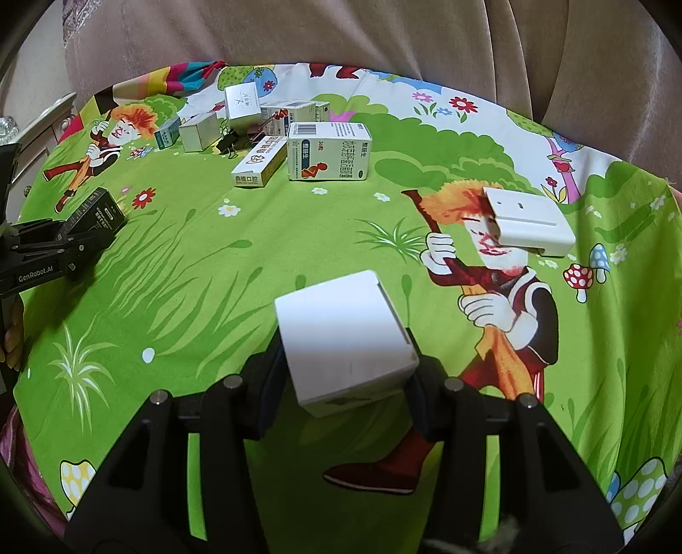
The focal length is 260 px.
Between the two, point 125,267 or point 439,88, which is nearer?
point 125,267

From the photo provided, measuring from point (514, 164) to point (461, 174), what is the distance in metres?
0.088

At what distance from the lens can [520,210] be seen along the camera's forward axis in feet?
0.556

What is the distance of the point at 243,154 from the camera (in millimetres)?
257

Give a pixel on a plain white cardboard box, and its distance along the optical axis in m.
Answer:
(345,336), 0.088 m

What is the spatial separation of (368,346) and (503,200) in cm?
17.1

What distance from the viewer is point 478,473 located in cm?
4.0

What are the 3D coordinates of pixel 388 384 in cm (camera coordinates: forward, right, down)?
(8.7, 1.6, 4.3)

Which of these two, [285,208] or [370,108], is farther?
[370,108]

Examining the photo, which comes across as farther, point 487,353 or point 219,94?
point 219,94

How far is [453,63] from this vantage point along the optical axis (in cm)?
27.7

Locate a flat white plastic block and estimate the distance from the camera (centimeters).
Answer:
(526, 222), 16.3 centimeters

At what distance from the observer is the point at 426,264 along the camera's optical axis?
0.523ft

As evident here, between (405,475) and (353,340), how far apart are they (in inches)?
2.68

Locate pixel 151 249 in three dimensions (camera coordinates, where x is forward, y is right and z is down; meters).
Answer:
(0.163, -0.151, -0.013)

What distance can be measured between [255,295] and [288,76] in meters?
0.453

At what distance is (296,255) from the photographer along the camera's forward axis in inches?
6.37

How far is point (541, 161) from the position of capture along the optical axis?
9.61 inches

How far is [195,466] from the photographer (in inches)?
3.11
